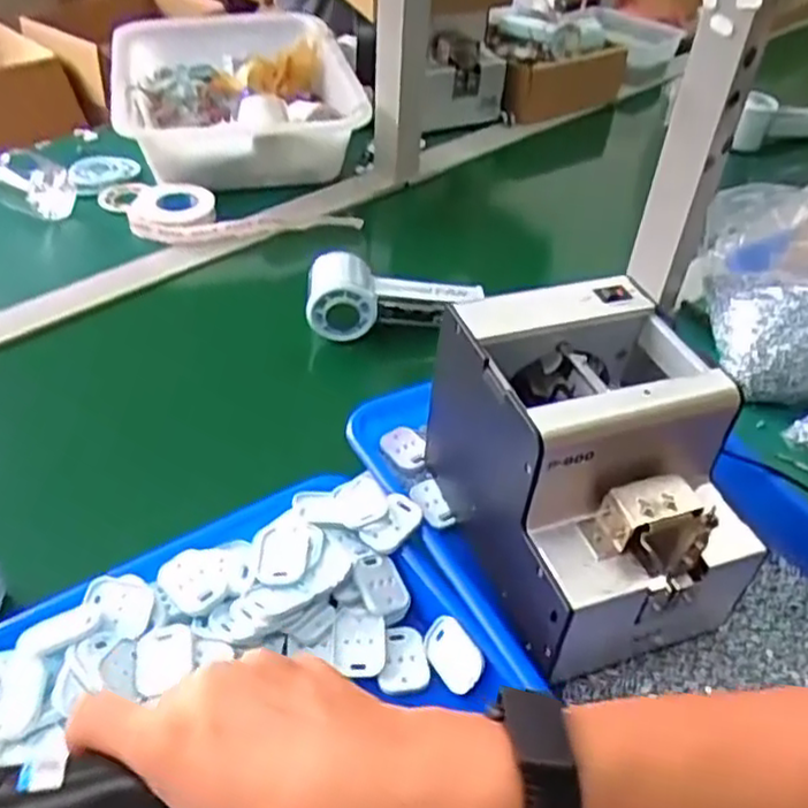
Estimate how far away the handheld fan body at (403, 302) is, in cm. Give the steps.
Endpoints: (316, 257), (479, 299)
Actual size ≈ 14.5 cm
Size in the image = √((479 − 316)² + (299 − 257)²) = 168 px
Focal length ≈ 780 px
Depth = focal length × actual size / size in the image = 780 × 14.5 / 168 = 67.3 cm
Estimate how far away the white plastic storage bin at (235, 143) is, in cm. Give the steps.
Endpoints: (110, 100), (370, 102)
Actual size ≈ 29.8 cm
Size in the image = √((370 − 110)² + (102 − 100)²) = 260 px
Depth = focal length × actual size / size in the image = 780 × 29.8 / 260 = 89.4 cm
